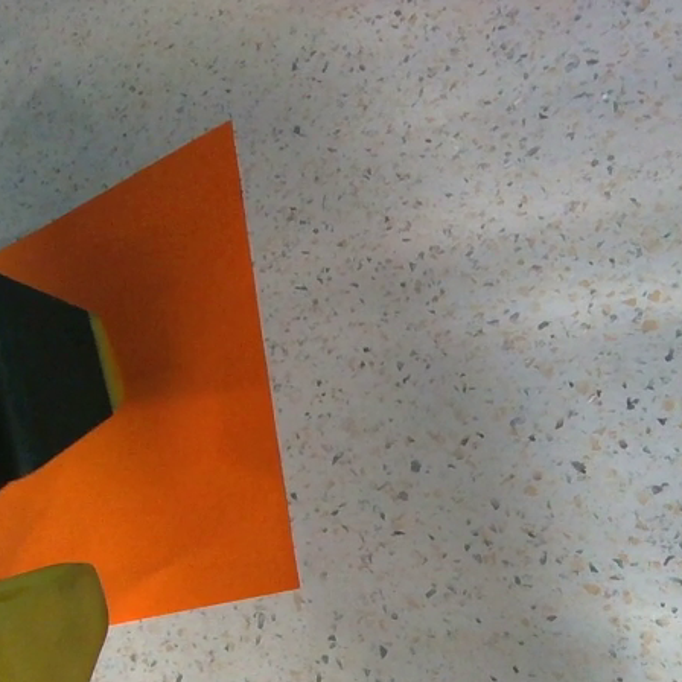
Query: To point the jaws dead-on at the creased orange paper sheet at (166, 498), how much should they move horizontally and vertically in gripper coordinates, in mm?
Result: It's 88 mm to the left and 75 mm down in the gripper's frame.
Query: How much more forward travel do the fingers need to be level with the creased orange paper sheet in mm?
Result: Something like 117 mm.
